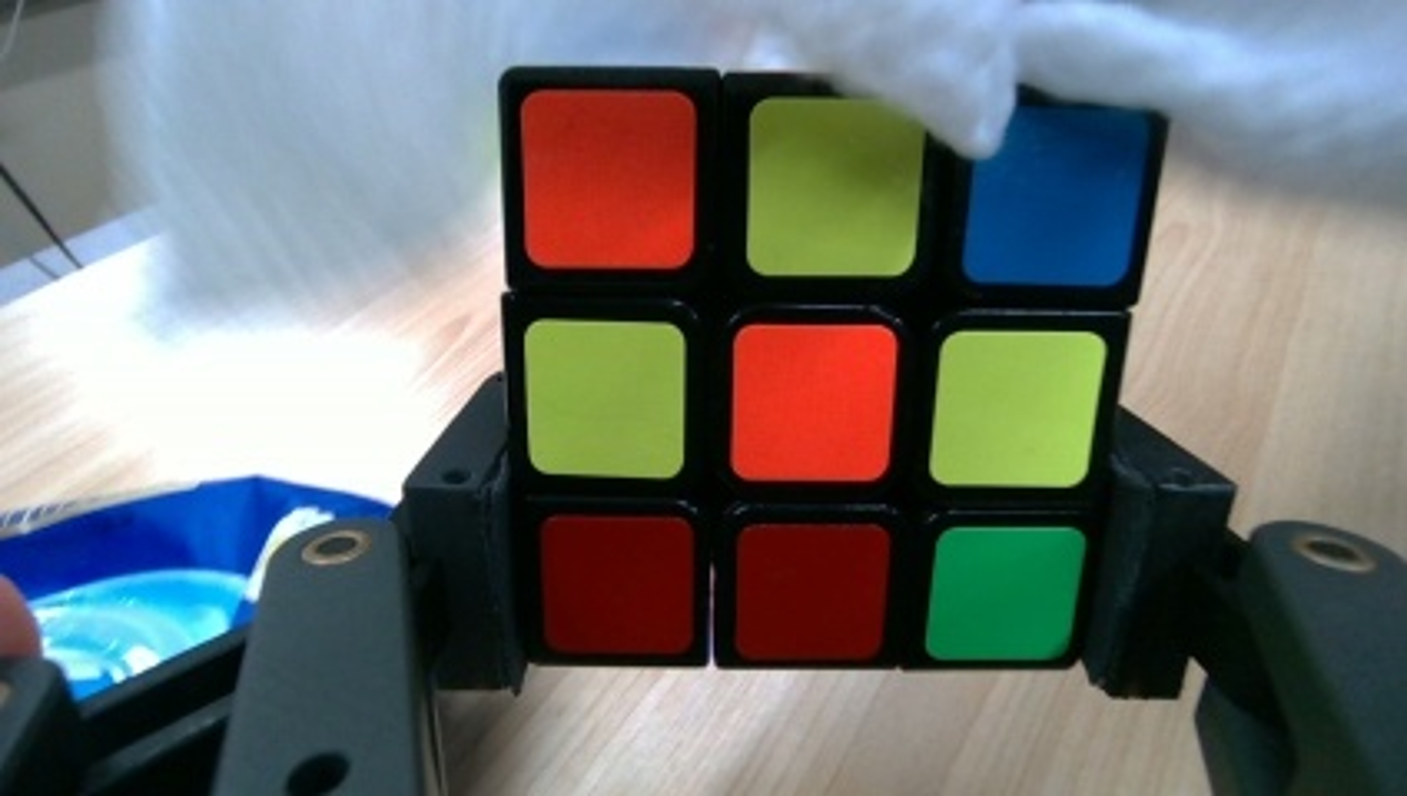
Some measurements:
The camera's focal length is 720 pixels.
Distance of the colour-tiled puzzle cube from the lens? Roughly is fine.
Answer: Around 7 cm
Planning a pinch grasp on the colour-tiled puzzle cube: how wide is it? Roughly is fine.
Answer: Around 6 cm
